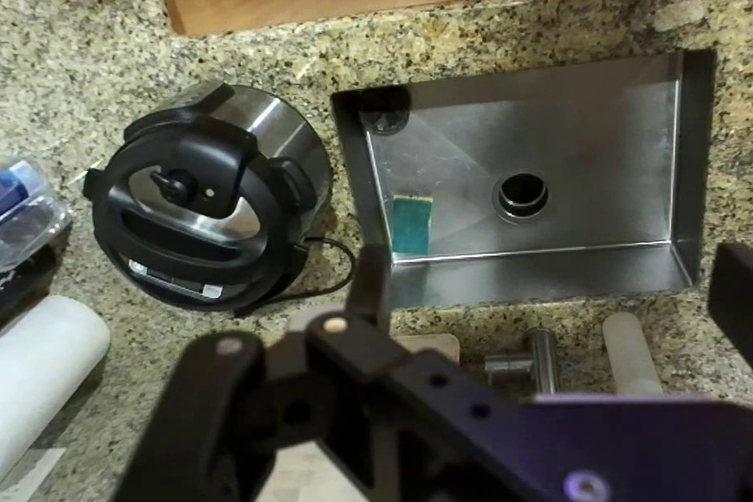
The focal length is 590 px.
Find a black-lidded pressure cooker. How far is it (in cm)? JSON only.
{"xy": [197, 202], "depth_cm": 62.8}
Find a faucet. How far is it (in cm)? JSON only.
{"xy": [544, 360], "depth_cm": 92.2}
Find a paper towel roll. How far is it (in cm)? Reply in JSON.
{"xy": [10, 396], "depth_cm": 86.3}
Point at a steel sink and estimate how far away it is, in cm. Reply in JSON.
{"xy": [595, 121], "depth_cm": 98.5}
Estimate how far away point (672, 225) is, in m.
1.058
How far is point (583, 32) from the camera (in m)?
0.762
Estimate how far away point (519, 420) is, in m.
0.083
